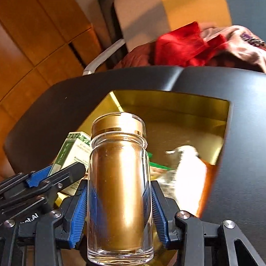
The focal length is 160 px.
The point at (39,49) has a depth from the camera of 980 millimeters.
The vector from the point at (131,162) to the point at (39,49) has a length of 1335 millimeters.
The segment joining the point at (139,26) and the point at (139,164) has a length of 1109 millimeters.
